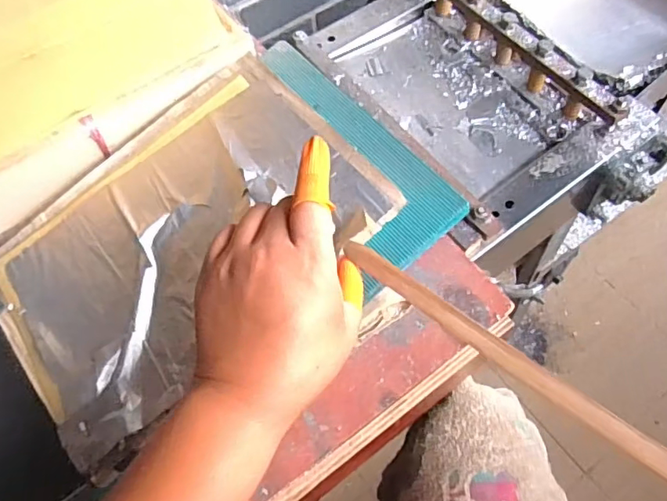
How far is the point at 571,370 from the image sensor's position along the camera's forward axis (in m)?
0.98

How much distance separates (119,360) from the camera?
1.269 ft

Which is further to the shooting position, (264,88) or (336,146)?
(264,88)

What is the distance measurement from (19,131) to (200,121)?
0.13m

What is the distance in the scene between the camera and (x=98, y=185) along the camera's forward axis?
46.1 cm

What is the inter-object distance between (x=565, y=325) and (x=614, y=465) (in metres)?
0.26

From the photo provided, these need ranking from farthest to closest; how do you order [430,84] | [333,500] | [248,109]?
[333,500] → [430,84] → [248,109]

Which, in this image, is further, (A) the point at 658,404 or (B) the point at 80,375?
(A) the point at 658,404

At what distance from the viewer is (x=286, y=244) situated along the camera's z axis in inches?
11.12

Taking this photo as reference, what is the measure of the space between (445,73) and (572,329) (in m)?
0.67

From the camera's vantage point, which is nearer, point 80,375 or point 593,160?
point 80,375

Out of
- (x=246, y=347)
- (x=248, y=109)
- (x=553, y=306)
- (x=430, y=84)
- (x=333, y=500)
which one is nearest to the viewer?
(x=246, y=347)

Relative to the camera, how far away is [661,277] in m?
1.05

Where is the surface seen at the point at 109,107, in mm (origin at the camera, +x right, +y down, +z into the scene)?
(-182, -119, 464)

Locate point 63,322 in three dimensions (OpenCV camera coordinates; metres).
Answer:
(-0.192, 0.051, 0.415)

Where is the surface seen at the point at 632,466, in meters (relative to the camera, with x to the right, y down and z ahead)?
(0.512, 0.369, 0.869)

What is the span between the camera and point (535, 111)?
0.51 metres

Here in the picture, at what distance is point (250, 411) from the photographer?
0.893ft

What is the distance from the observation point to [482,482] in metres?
0.44

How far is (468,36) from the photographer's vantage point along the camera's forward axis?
567 mm

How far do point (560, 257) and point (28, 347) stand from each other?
0.64 metres

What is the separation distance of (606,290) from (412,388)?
840 mm

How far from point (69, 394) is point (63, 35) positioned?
0.829 ft
